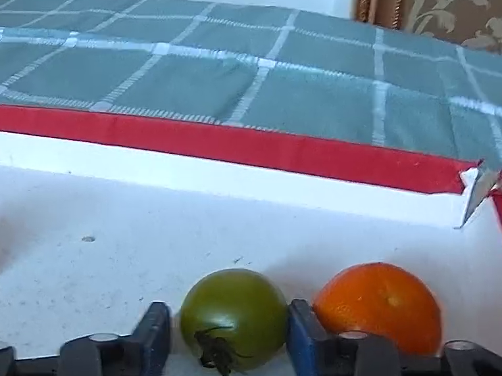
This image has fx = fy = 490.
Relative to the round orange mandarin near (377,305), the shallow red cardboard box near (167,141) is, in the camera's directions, 2.9 in to the left, 2.4 in up and 3.4 in forward.
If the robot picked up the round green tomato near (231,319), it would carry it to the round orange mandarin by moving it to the right in the frame.
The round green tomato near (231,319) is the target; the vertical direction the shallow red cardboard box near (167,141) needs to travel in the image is down.
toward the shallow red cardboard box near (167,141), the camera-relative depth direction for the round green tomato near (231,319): farther
